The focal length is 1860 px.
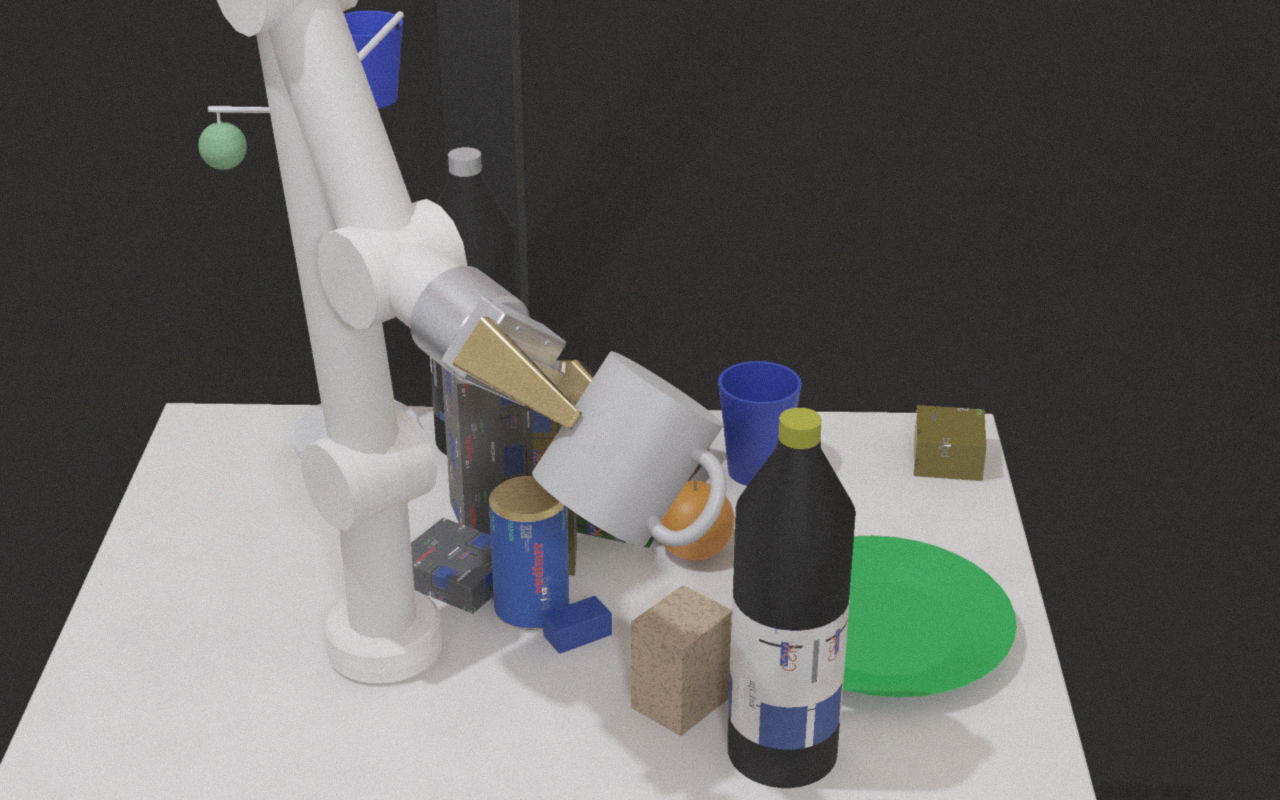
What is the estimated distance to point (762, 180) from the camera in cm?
401.0

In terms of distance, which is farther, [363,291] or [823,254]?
[823,254]

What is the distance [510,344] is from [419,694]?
0.445 metres

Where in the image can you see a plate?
(921, 619)

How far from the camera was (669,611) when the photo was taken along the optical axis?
4.881 feet

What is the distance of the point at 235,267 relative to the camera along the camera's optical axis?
3.655 metres

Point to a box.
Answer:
[680, 659]

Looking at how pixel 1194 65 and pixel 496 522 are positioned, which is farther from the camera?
pixel 1194 65

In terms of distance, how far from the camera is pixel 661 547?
5.633 ft

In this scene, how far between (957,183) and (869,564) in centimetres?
244.9

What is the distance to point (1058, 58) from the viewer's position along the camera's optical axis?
15.213ft

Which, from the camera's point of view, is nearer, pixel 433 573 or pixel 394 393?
pixel 433 573

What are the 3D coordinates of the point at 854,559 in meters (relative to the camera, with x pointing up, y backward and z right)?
(-0.144, -1.680, 0.194)

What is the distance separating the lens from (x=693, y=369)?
10.889 feet

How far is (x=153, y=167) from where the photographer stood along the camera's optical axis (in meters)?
4.062

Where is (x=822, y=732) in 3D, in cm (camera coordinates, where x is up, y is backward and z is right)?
(-25.5, -142.6, 14.0)

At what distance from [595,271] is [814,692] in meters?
2.304

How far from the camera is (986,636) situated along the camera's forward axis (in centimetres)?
158.5

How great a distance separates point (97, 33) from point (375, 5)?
72.1 cm
